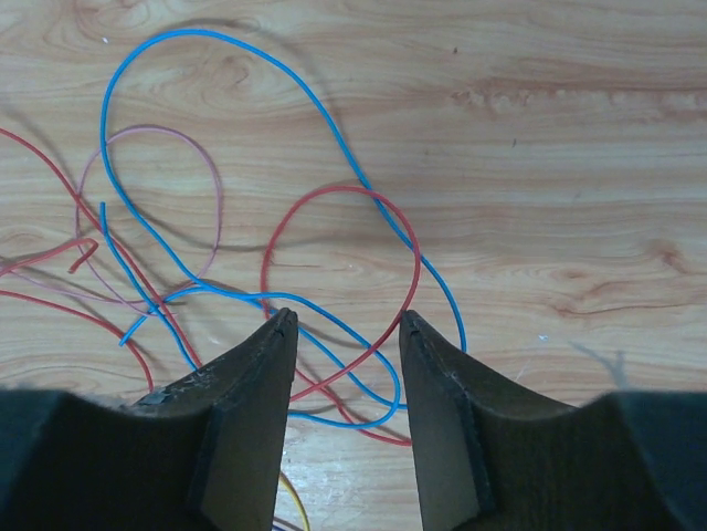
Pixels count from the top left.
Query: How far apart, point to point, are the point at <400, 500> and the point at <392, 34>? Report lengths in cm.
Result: ~19.9 cm.
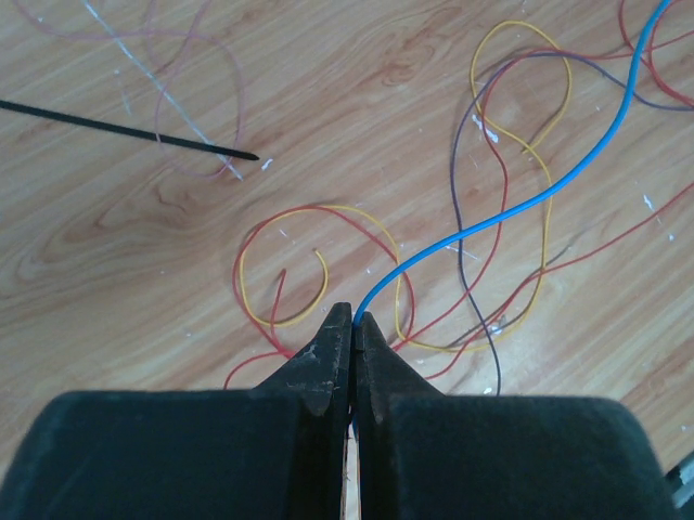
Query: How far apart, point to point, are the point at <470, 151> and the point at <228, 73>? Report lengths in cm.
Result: ~17.3 cm.
